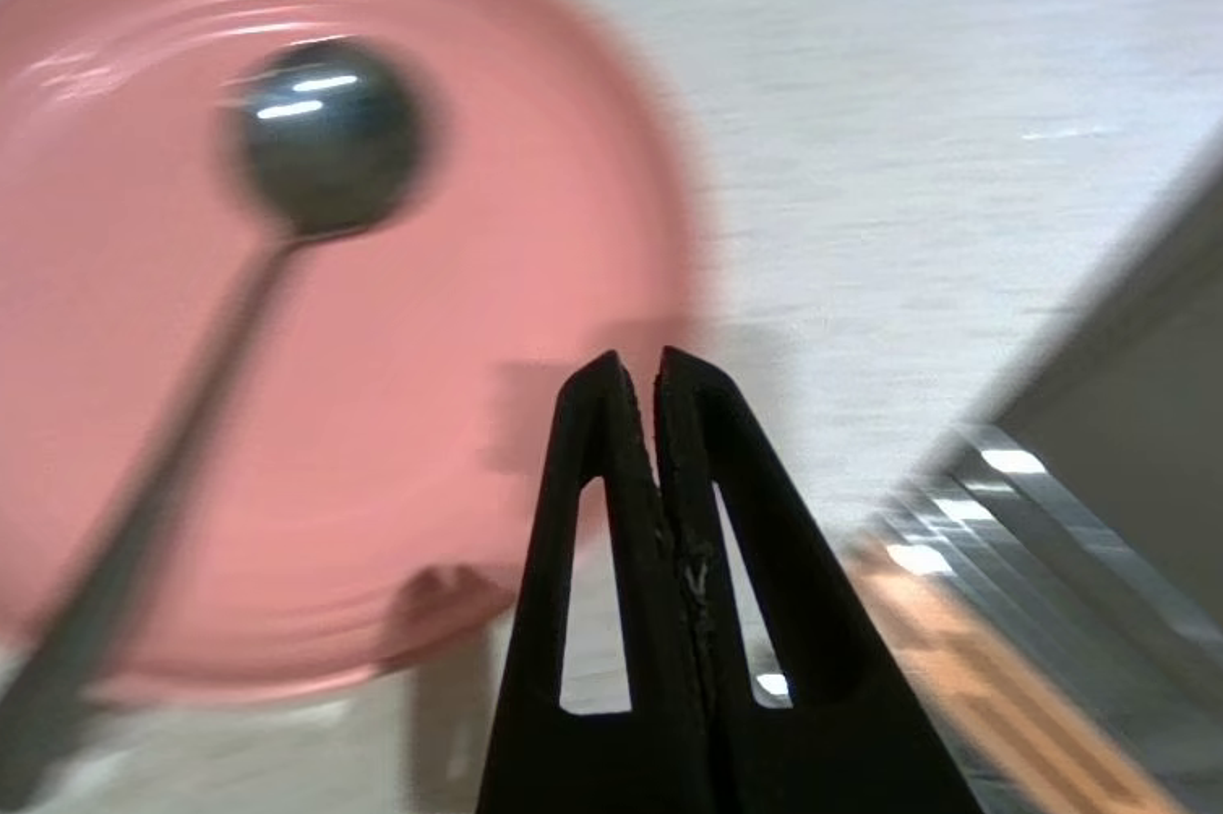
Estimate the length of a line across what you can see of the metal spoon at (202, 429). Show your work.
Real size ≈ 17.6 cm
Edge pixels: (57, 772), (365, 46)
Size in pixels = √((365 - 57)² + (772 - 46)²) = 789 px
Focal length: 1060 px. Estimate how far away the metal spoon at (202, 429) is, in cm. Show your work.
Distance from the camera = focal length · real size / size in pixels = 1060 · 17.6 / 789 = 23.6 cm
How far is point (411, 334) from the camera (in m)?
0.24
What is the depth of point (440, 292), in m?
0.24
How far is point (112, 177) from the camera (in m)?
0.25
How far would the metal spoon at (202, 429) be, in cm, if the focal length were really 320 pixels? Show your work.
Distance from the camera = focal length · real size / size in pixels = 320 · 17.6 / 789 = 7.1 cm
